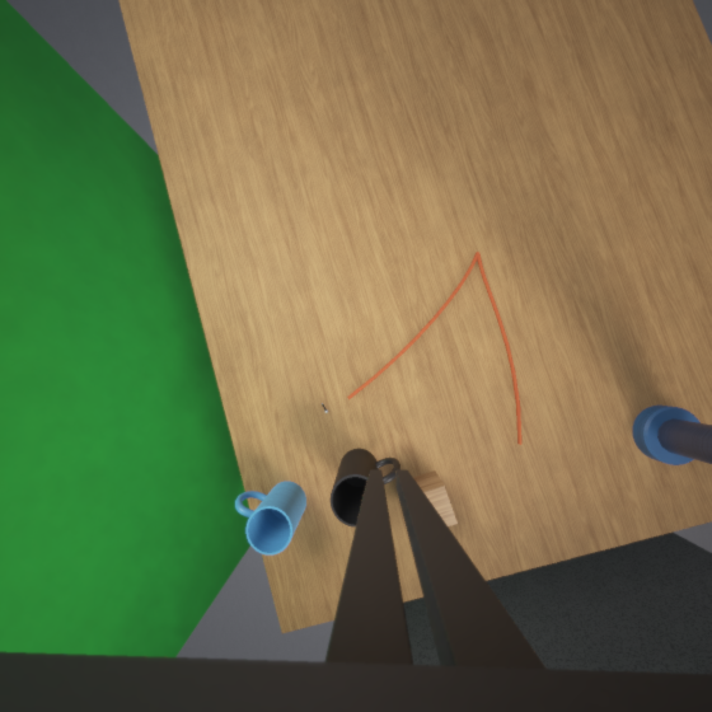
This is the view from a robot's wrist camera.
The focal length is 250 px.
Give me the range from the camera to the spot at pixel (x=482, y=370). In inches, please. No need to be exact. 17
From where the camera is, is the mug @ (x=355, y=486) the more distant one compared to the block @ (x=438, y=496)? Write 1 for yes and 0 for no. 1
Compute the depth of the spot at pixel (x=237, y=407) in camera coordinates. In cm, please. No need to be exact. 45
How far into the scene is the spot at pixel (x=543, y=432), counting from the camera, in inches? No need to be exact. 17
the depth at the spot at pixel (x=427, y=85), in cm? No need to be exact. 46
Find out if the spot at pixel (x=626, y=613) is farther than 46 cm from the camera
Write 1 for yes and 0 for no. 1
